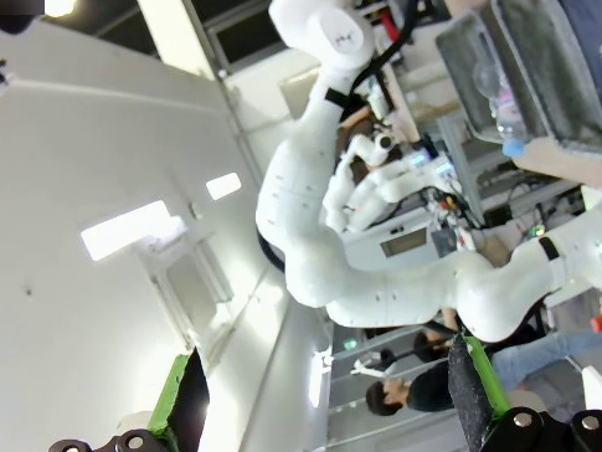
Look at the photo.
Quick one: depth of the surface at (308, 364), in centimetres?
482.2 centimetres
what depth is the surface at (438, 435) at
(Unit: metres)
3.723 metres
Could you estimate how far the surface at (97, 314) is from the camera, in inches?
86.5 inches
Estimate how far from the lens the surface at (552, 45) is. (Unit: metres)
0.492 metres
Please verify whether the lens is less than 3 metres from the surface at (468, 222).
Yes
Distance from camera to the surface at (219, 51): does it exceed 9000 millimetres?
No
